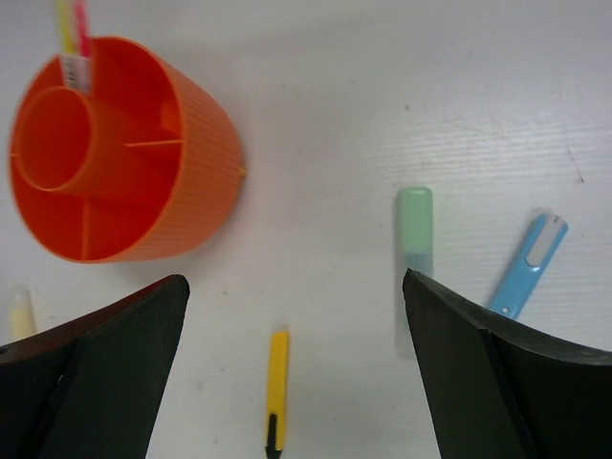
| forward reach from fingertips to the green marker at pixel (415, 200) | 10.1 cm. |
| the green marker at pixel (415, 200) lateral side relative to the gripper | Right. |
